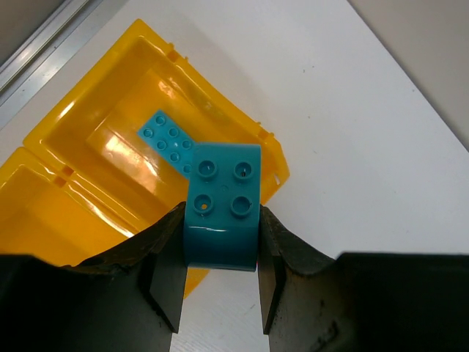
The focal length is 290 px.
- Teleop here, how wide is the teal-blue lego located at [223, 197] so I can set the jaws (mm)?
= 31
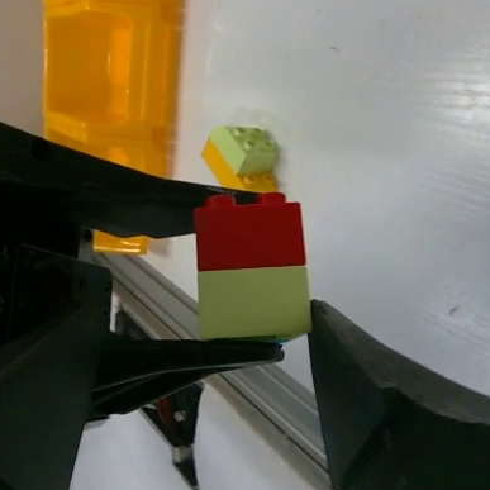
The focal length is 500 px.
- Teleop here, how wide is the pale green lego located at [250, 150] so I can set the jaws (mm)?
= 44
